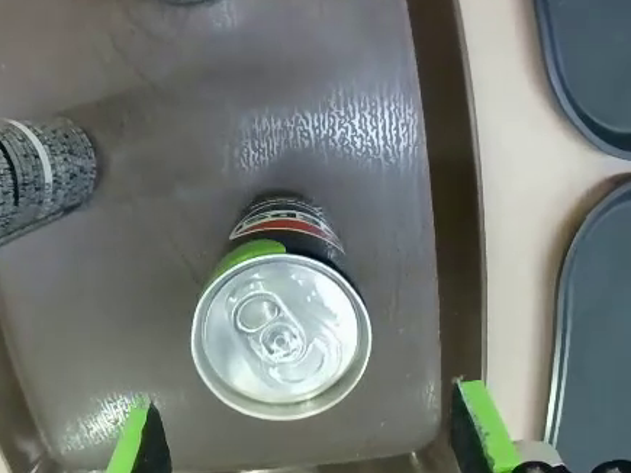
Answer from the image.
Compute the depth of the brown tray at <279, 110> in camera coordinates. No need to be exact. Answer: 246 mm
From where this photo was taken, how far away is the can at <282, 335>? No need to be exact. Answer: 145 mm
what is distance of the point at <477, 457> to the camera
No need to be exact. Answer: 111 mm
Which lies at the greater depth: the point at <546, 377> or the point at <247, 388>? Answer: The point at <546, 377>
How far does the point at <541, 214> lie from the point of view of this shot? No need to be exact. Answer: 264 mm
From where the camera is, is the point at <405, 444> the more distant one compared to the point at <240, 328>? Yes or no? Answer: Yes
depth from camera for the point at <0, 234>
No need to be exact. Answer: 161 mm
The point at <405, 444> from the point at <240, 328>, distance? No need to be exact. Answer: 196 mm
